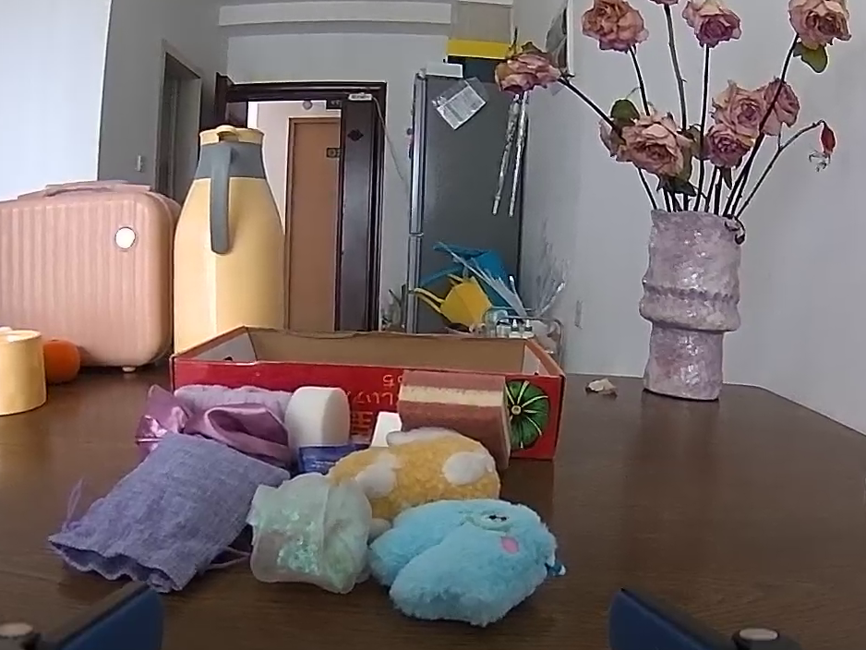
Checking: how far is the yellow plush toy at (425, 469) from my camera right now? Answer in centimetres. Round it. That's 39 centimetres.
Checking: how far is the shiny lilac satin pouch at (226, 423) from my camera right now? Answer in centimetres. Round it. That's 47 centimetres.
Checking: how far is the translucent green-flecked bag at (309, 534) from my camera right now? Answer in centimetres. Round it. That's 33 centimetres.
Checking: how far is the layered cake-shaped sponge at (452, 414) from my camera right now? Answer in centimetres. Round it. That's 46 centimetres.
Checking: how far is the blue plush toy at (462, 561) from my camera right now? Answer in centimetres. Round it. That's 31 centimetres.
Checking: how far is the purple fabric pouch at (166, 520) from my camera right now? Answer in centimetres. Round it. That's 36 centimetres.
